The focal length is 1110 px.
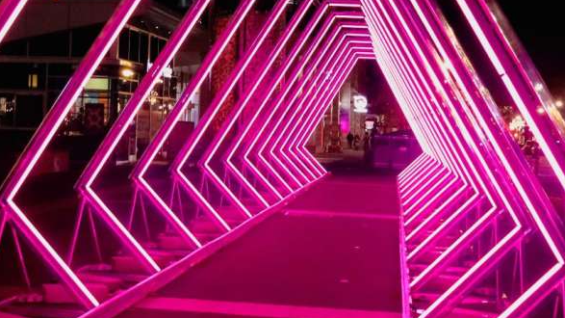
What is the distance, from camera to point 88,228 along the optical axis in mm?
15309

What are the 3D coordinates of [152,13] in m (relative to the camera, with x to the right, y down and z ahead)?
(-4.30, -4.78, 36.33)

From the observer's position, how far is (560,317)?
961cm

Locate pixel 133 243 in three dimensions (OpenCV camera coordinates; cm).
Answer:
(-131, 74, 976)

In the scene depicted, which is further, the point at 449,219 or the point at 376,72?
the point at 376,72

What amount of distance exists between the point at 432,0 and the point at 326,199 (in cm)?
1460

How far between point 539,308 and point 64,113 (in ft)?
15.0

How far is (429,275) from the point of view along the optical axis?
30.7 feet

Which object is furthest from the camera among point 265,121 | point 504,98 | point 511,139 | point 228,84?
point 504,98

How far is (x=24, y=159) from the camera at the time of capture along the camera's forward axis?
8090 mm

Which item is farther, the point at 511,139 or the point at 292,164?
the point at 292,164

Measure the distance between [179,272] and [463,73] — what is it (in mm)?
4265

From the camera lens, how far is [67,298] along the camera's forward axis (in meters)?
8.94

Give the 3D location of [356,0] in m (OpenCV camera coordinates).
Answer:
(1.43, -3.06, 21.36)

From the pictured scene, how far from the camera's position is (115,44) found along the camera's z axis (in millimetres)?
34711

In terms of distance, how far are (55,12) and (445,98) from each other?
84.6ft

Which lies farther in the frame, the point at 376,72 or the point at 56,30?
the point at 376,72

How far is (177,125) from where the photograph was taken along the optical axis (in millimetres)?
24953

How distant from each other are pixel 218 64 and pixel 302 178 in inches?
230

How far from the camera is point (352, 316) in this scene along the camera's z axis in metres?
8.95

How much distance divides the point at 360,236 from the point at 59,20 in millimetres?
20916

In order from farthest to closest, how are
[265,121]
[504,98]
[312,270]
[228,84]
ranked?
[504,98], [265,121], [228,84], [312,270]

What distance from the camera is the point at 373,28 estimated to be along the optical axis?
20.7m
